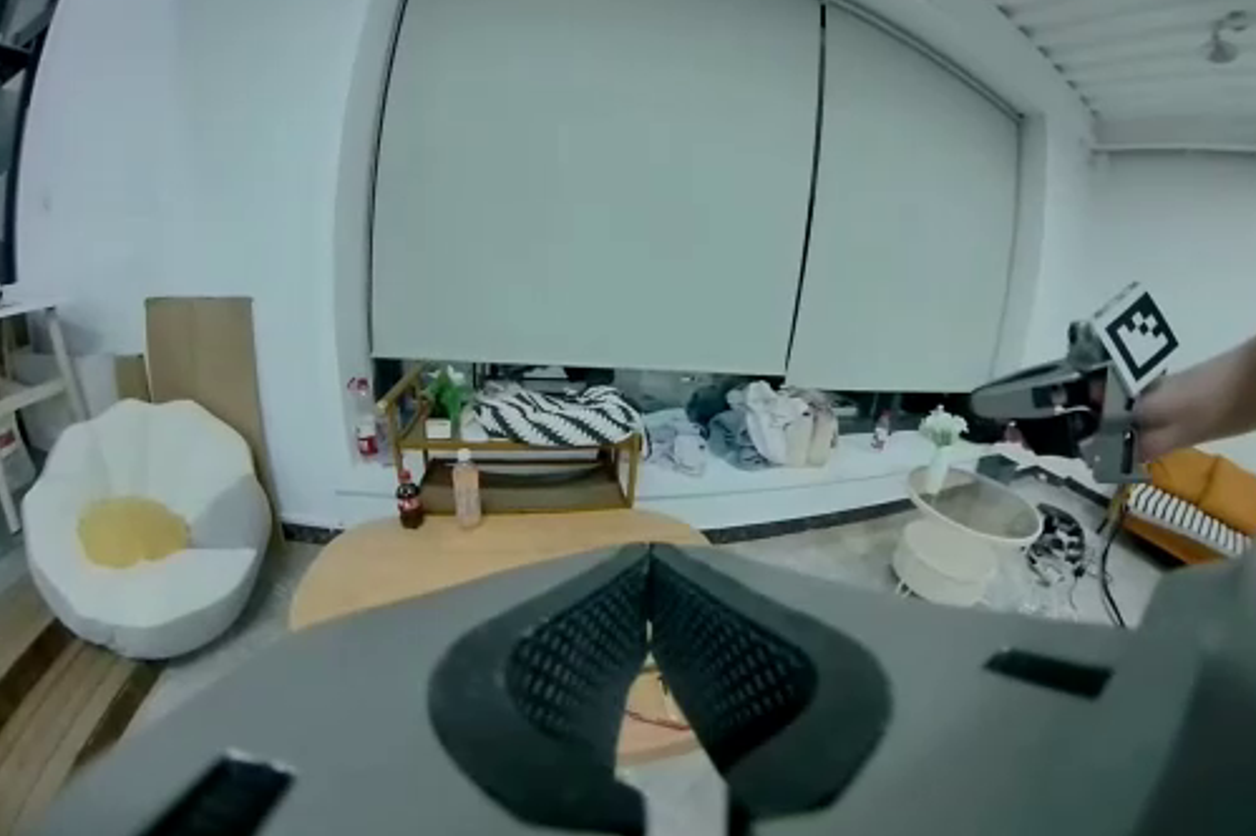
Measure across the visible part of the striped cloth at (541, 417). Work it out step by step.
Real size ≈ 45.8 cm
Edge pixels: (477, 420), (638, 415)
Size in pixels = sqrt((638 - 477)^2 + (420 - 415)^2) = 161 px
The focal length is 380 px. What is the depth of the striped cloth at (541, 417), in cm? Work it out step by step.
Distance = focal length * real size / size in pixels = 380 * 45.8 / 161 = 108.1 cm
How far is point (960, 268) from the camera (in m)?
1.854
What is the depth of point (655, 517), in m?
1.091
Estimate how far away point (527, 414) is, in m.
1.020
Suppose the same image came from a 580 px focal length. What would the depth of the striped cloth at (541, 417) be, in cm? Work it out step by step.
Distance = focal length * real size / size in pixels = 580 * 45.8 / 161 = 165.0 cm
